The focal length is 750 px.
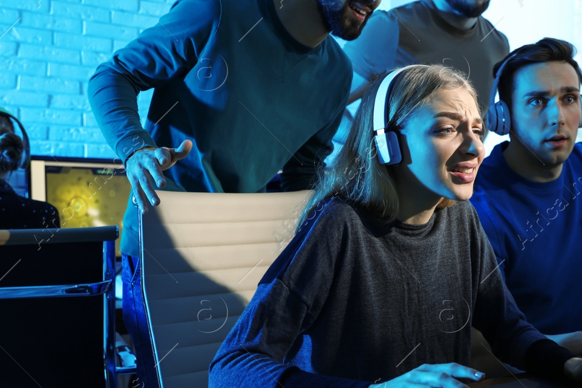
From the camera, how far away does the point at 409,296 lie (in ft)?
3.93

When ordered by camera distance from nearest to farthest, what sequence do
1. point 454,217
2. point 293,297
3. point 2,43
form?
point 293,297 < point 454,217 < point 2,43

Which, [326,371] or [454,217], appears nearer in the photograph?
[326,371]

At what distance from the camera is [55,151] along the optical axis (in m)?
3.02

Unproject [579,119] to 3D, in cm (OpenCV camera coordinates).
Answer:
(64, -17, 165)

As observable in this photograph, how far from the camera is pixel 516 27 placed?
3.64 m

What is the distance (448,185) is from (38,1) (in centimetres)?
229

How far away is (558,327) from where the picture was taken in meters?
1.53

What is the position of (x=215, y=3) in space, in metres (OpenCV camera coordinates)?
(-0.19, -0.48, 1.88)

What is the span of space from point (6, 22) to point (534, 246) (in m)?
2.20

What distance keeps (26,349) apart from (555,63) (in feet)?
4.50

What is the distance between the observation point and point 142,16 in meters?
3.23

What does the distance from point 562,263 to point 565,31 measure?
2329 mm

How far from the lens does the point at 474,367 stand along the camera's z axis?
131cm

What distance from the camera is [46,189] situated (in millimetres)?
2711

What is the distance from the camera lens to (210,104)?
189cm

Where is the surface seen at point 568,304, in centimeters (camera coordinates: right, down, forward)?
(59, 24, 157)

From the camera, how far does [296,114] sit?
1.98m

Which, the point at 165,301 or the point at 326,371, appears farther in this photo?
the point at 165,301

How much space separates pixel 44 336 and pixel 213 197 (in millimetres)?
618

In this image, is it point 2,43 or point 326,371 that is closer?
point 326,371

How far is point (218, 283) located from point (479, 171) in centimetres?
66

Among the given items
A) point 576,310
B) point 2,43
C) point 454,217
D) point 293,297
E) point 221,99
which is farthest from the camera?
point 2,43
